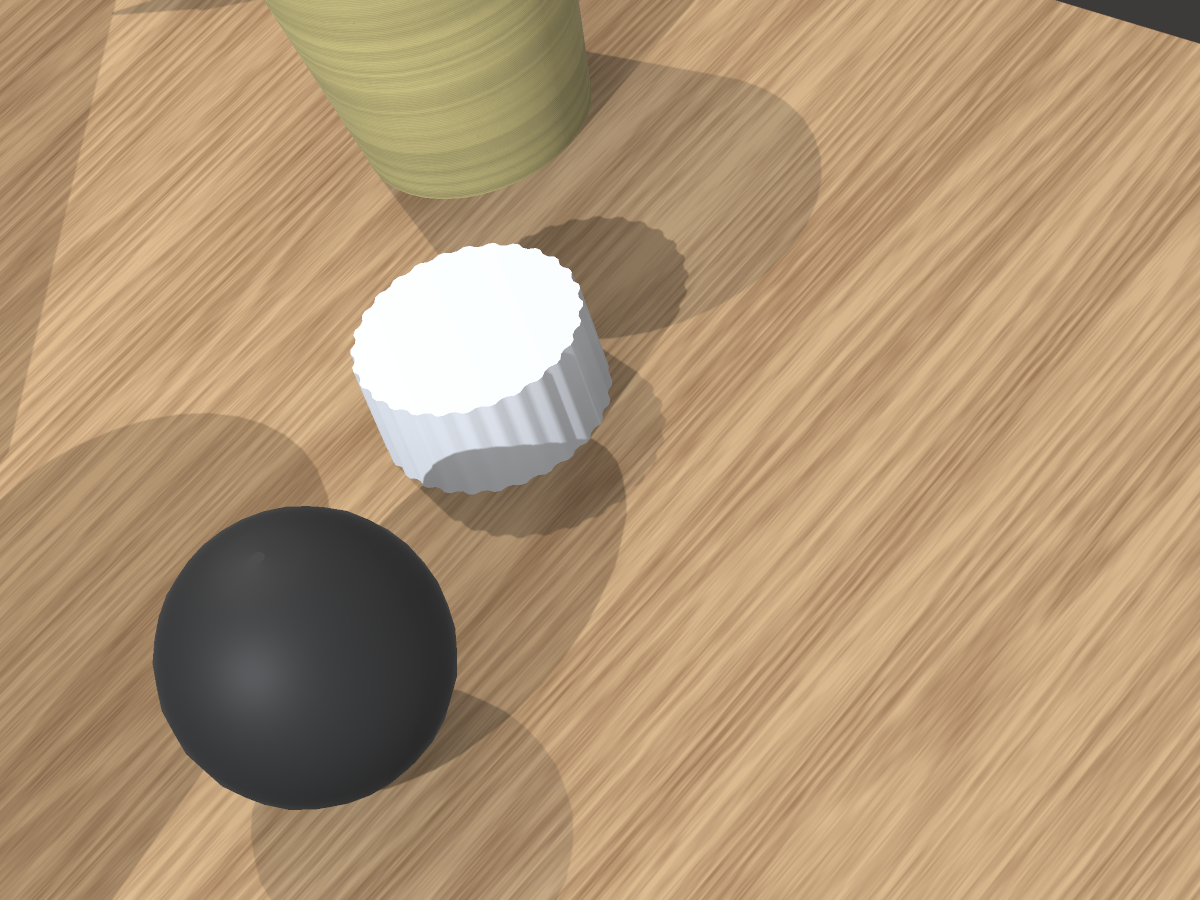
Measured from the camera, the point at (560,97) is 78.8 cm away.
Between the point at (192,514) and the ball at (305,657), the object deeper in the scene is the point at (192,514).
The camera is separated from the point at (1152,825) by 63.1 cm.
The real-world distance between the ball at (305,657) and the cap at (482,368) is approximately 9.9 cm.
